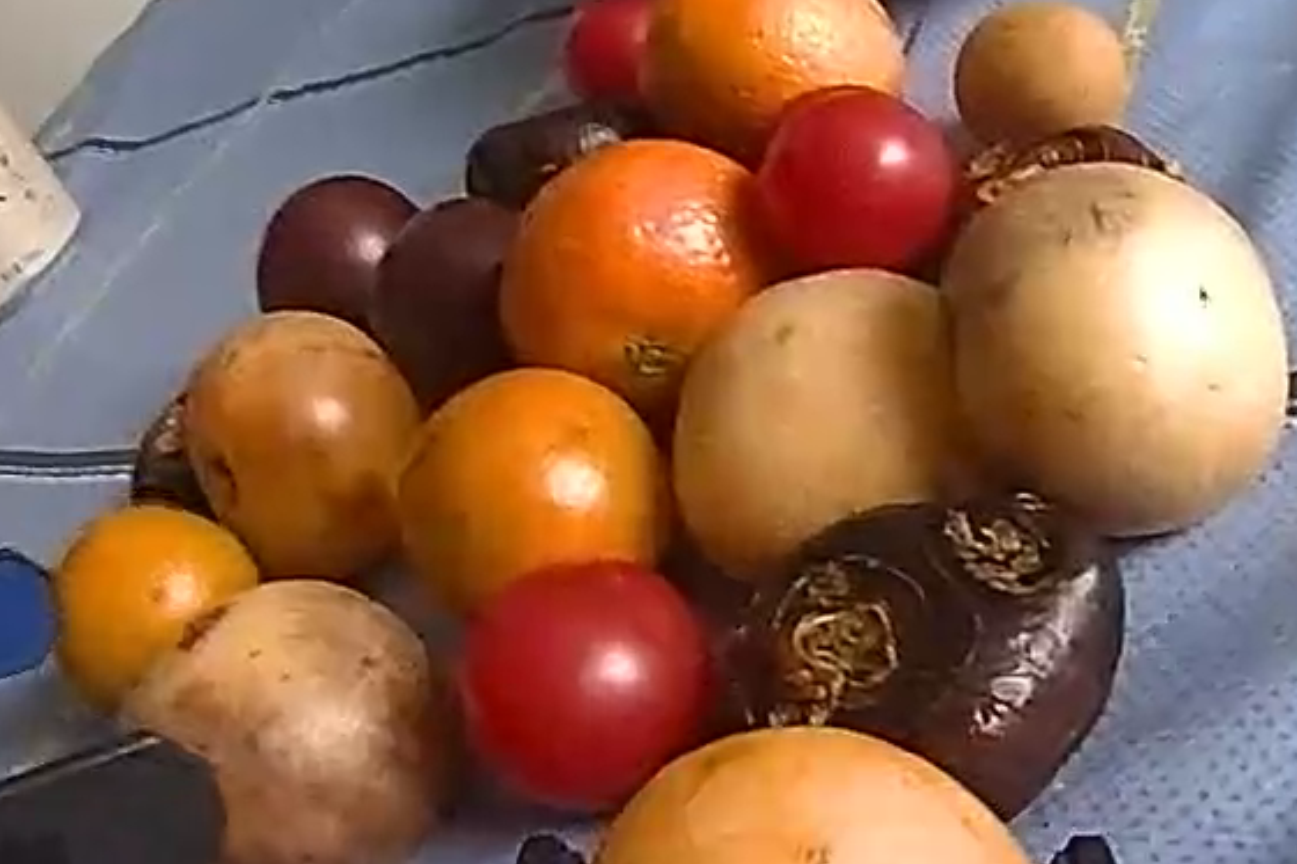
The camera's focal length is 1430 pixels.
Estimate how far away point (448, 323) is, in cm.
23.0
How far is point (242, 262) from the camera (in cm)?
36.1
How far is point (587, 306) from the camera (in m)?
0.201
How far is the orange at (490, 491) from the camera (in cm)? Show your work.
Real size: about 3.7 cm
Edges: (400, 517), (657, 446)
Apparent size = sqrt((657 - 400)^2 + (517 - 446)^2) = 267 px
Depth = focal length * real size / apparent size = 1430 * 3.7 / 267 = 19.8 cm
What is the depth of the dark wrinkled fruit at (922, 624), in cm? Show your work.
Real size: about 4.0 cm
Edges: (775, 575), (1109, 686)
Apparent size = sqrt((1109 - 775)^2 + (686 - 575)^2) = 352 px
Depth = focal length * real size / apparent size = 1430 * 4.0 / 352 = 16.2 cm
